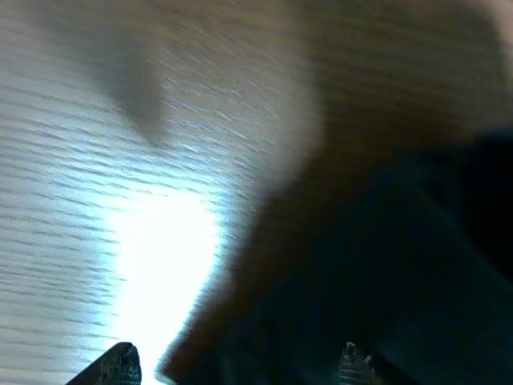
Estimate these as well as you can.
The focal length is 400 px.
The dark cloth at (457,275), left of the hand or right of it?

Right

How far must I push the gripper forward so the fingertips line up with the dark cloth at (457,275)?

4 cm

